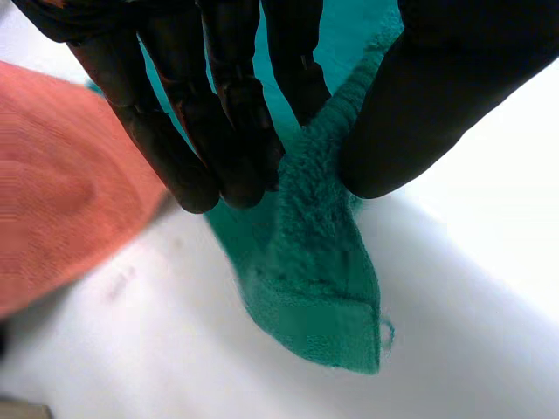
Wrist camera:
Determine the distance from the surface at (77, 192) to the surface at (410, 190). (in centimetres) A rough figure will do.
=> 25 cm
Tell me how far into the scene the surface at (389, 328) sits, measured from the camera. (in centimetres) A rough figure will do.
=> 22 cm
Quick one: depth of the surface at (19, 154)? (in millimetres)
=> 239 mm
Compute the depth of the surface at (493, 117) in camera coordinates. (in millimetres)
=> 236 mm
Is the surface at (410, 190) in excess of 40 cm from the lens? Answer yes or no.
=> no
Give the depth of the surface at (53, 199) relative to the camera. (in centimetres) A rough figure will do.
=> 25 cm
